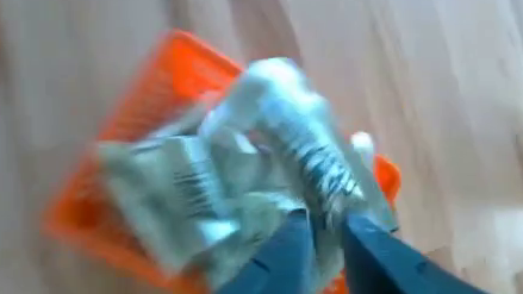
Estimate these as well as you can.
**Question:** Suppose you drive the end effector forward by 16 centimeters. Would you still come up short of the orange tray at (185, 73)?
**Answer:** No.

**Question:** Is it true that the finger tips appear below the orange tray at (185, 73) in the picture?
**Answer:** Yes.

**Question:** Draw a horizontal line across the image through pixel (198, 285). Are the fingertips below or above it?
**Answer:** Above.

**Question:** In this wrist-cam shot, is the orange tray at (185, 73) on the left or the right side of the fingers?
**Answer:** Left.

